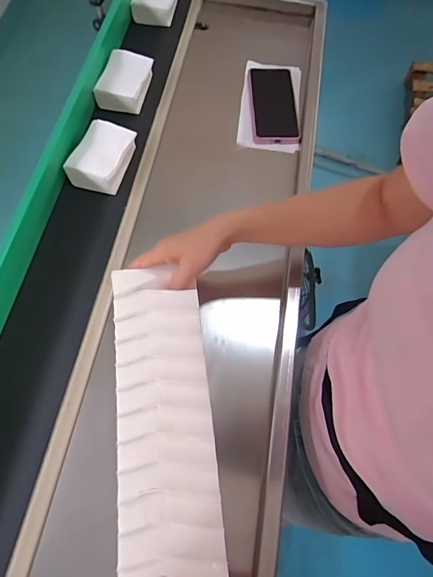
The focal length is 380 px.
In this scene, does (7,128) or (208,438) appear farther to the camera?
(7,128)

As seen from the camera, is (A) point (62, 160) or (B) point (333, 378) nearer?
(B) point (333, 378)

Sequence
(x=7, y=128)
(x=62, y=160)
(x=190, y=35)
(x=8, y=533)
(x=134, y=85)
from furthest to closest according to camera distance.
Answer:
1. (x=7, y=128)
2. (x=190, y=35)
3. (x=134, y=85)
4. (x=62, y=160)
5. (x=8, y=533)

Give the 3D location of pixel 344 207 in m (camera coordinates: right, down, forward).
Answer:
(0.145, -0.092, 0.429)

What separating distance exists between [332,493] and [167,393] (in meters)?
0.241

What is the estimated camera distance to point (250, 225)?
0.430 metres

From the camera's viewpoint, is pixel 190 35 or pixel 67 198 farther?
pixel 190 35

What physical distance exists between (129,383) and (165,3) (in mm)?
736

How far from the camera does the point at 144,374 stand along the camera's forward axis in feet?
1.335

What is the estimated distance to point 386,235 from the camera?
434mm

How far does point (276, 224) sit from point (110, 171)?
27.9 centimetres

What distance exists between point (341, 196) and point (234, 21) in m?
0.581

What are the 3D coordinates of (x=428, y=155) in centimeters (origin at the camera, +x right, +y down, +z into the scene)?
(19.2, -12.0, 34.2)

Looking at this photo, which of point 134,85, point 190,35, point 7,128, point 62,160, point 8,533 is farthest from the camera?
point 7,128

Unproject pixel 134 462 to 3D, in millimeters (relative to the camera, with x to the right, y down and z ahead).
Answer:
(-80, 170, 370)

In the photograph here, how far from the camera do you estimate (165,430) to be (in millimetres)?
385

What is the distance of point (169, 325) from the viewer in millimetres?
428

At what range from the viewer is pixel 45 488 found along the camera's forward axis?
0.419m

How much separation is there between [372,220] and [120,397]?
1.112 feet

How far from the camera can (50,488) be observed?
1.380 feet

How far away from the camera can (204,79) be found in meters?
0.819

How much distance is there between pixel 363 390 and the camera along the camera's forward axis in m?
0.369

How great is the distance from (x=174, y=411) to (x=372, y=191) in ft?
1.056
